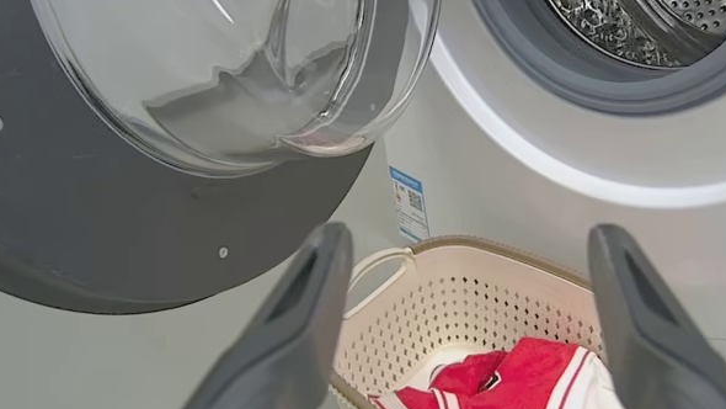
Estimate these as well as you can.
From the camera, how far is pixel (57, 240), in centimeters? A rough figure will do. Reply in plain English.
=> Approximately 31cm.
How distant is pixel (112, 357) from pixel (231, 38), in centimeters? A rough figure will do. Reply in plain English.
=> About 56cm.
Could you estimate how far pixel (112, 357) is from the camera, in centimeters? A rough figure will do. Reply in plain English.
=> That's 76cm.
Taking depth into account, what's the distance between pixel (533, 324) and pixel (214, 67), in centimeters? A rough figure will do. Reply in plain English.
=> The distance is about 41cm.
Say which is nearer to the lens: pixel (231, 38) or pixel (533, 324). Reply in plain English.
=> Pixel (231, 38) is the nearer one.
